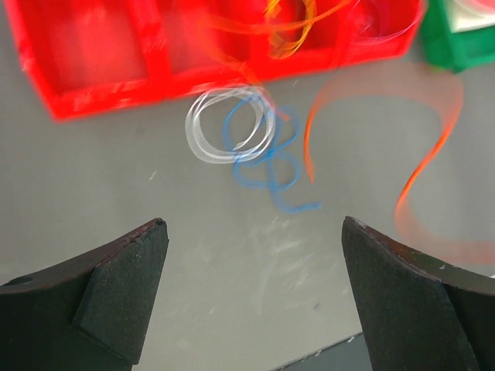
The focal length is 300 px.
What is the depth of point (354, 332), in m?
0.432
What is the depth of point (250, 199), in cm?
40.5
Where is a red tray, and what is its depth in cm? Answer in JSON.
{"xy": [100, 62], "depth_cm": 36.5}
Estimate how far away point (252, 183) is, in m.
0.408
